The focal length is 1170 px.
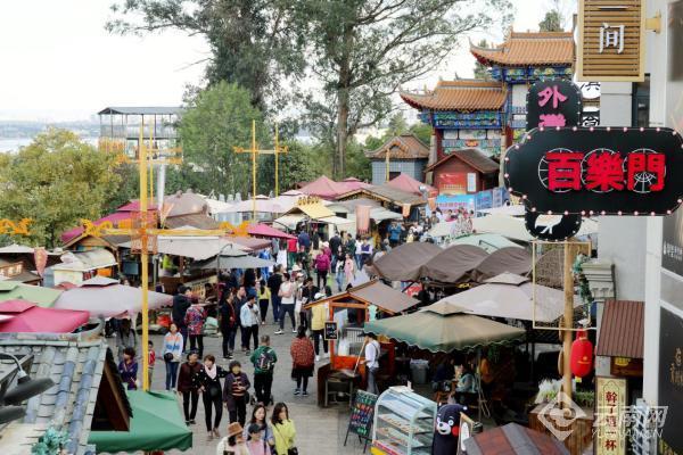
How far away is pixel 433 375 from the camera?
19.4 m

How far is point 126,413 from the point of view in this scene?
30.6ft

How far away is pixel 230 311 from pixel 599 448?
9256mm

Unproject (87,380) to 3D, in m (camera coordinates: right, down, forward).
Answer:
(-1.75, 1.05, 8.08)

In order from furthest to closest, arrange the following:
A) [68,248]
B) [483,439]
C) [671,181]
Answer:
[68,248], [483,439], [671,181]

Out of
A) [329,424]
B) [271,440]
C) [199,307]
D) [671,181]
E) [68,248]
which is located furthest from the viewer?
[68,248]

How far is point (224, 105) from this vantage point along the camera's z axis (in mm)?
50062

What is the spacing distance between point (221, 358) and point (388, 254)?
153 inches

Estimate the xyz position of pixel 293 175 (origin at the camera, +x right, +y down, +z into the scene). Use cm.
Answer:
(-247, -265, 5994)

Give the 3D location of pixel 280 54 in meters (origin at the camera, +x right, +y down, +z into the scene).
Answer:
(-3.03, -8.65, 58.44)

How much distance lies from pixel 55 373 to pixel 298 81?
176 ft

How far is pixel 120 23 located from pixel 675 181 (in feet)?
176

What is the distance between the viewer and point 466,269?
2083cm

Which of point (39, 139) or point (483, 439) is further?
point (39, 139)

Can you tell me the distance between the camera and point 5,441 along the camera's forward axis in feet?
23.2

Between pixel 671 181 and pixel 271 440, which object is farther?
pixel 271 440

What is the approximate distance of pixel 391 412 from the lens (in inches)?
599

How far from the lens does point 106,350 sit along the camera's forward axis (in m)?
8.34

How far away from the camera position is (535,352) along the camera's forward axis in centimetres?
2089

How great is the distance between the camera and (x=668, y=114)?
10.8 metres

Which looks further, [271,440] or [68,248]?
[68,248]

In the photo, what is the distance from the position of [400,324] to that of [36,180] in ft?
68.4

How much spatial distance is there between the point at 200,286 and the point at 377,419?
10.4m
